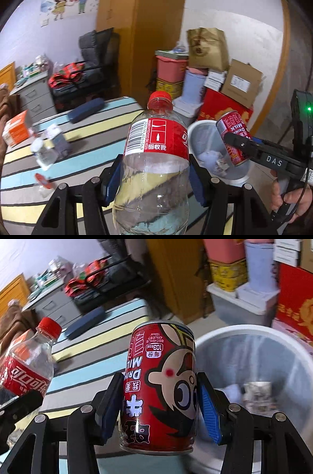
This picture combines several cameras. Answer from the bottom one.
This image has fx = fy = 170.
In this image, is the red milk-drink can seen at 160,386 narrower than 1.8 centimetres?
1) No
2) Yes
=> 1) No
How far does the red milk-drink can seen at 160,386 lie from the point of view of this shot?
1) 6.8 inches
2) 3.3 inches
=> 2) 3.3 inches
